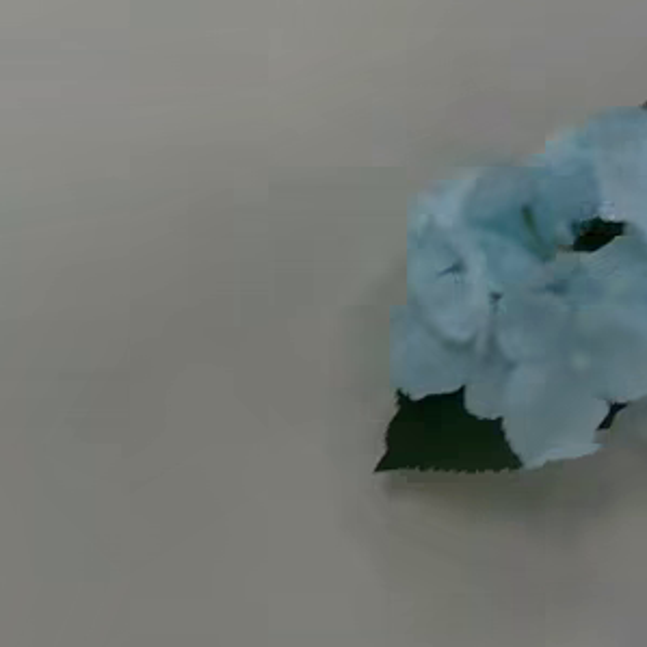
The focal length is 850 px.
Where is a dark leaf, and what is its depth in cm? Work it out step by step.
Location: (433, 431)
Endpoints: (389, 429), (503, 432)
Size in pixels = sqrt((503 - 389)^2 + (432 - 429)^2) = 114 px
Physical size ≈ 4.4 cm
Depth = focal length * physical size / size in pixels = 850 * 4.4 / 114 = 32.8 cm
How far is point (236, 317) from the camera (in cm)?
34.5
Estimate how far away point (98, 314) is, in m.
0.34
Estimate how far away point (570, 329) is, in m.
0.29
